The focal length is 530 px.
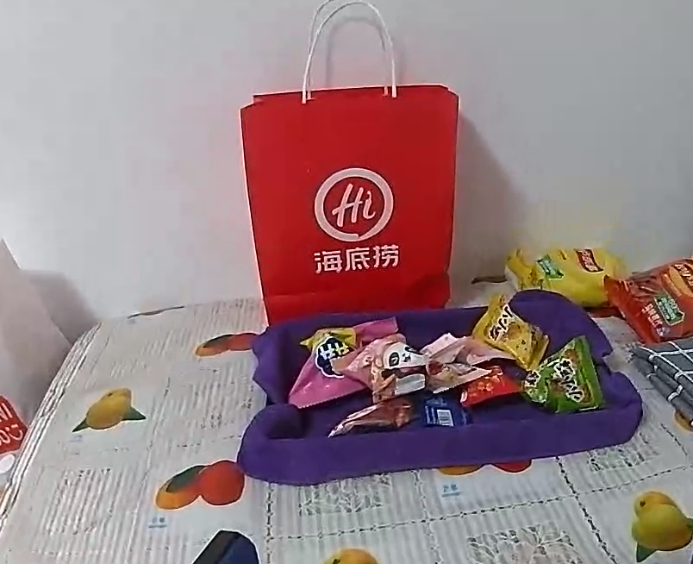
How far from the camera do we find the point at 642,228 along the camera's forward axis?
73.8 centimetres

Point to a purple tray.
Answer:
[398,457]

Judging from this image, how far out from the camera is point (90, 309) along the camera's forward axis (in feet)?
2.377

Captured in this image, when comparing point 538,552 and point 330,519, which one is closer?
point 538,552

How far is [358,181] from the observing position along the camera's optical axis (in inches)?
22.13

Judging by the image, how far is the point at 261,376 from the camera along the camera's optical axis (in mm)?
499

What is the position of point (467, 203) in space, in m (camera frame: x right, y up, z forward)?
(0.161, 0.110, 0.707)

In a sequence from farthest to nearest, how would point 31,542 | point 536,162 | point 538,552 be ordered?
point 536,162, point 31,542, point 538,552

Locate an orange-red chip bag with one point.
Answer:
(674, 297)

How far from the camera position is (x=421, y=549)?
337 millimetres

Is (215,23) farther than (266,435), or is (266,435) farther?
(215,23)

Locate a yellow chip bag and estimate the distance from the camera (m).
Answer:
[562, 272], 0.640 m

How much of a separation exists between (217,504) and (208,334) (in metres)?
0.297

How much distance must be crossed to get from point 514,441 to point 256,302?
431 mm

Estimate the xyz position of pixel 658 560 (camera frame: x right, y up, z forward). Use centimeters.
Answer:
(21.5, -19.4, 28.7)

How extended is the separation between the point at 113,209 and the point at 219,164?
0.522 feet

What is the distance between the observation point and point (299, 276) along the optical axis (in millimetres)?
610

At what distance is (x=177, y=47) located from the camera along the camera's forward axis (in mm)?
588

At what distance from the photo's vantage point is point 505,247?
29.10 inches

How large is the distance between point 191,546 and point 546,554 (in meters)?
0.267

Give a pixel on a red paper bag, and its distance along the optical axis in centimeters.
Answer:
(351, 203), 57.2 centimeters
